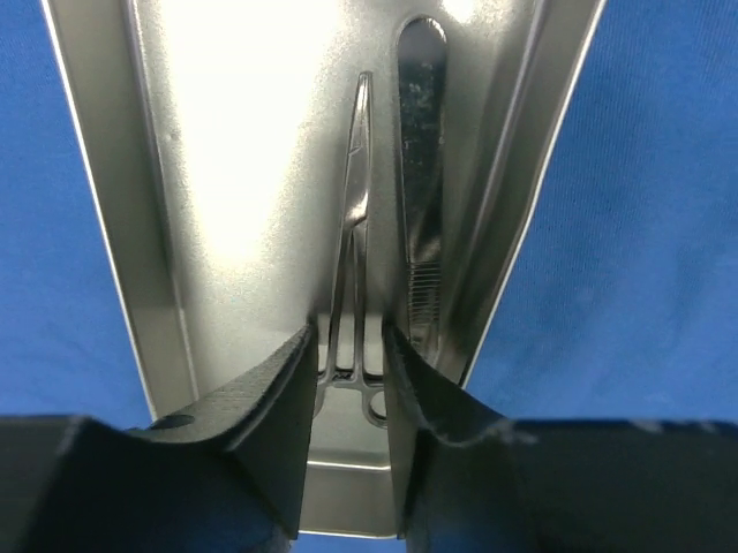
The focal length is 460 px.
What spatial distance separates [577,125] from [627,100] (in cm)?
1.2

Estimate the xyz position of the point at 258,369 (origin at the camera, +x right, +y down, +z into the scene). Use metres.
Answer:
(-0.024, 0.020, 0.103)

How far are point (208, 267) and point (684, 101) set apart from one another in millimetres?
131

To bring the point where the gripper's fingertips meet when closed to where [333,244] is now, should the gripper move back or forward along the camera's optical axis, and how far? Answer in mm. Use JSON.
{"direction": "back", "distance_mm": 20}

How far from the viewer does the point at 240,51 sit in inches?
3.94

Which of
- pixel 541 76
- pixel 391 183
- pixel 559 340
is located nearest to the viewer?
pixel 541 76

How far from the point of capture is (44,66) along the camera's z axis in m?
0.103

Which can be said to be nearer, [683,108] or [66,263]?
[683,108]

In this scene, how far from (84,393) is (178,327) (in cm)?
6.0

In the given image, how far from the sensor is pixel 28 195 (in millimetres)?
122

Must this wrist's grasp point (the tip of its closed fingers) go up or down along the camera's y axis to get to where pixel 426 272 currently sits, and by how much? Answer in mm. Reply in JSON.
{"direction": "up", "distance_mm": 20}

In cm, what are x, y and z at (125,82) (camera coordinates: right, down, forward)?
(-5.3, -4.4, 9.9)

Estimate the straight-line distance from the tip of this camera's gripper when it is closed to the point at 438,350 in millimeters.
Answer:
30

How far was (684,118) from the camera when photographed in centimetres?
10.6

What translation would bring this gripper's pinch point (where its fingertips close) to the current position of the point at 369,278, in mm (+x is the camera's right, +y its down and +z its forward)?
(6, -18, -14)

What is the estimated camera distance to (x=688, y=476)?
0.099 feet

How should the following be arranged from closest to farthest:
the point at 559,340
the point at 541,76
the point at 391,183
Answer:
the point at 541,76, the point at 391,183, the point at 559,340

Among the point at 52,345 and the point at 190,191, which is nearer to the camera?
the point at 190,191

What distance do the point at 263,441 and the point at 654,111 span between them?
11.1 cm

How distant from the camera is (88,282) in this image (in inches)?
5.49

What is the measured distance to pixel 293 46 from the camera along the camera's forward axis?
99 mm

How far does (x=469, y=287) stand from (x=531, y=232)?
2.3cm

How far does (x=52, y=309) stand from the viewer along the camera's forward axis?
0.147 metres

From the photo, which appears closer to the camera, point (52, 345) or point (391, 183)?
point (391, 183)

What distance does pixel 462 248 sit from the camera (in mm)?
129

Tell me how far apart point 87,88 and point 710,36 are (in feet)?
0.422

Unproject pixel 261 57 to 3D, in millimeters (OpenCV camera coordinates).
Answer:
(-24, -50, 101)
